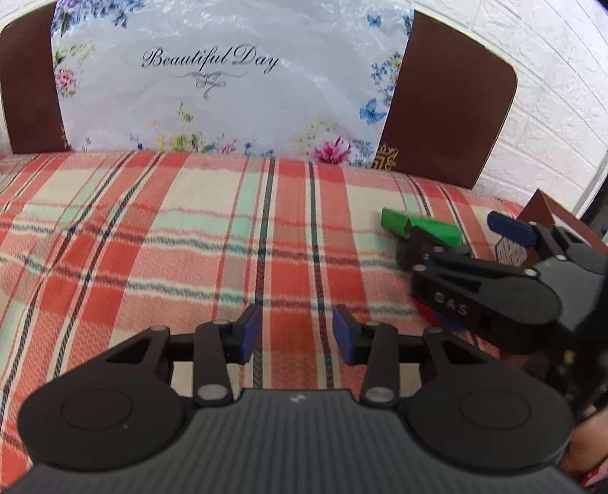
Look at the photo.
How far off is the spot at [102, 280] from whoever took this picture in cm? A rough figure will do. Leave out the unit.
18
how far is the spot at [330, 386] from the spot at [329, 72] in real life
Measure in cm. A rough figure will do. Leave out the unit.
31
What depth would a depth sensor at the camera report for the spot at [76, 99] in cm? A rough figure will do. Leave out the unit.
25
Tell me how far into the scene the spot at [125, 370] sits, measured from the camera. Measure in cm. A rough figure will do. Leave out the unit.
6
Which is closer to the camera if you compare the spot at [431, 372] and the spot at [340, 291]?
spot at [431, 372]
